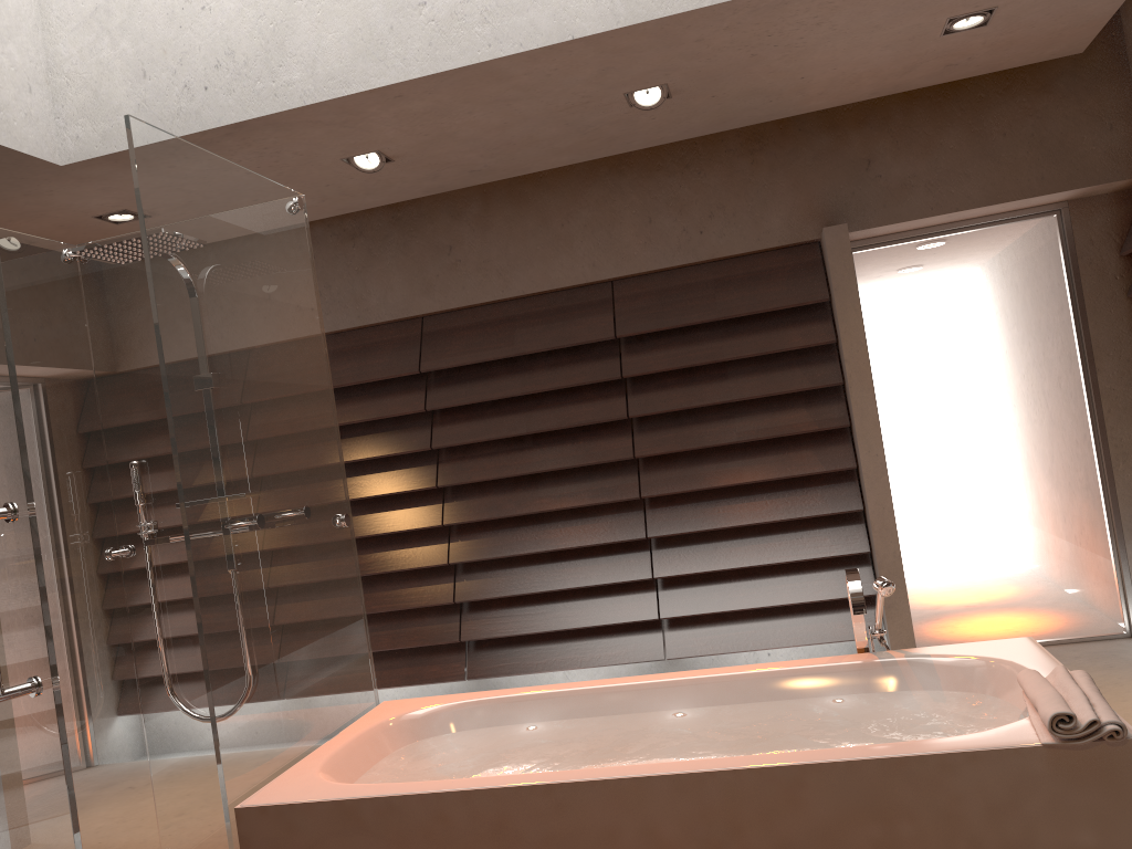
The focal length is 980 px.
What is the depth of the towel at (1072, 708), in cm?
210.3
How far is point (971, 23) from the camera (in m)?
3.42
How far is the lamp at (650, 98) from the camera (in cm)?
369.8
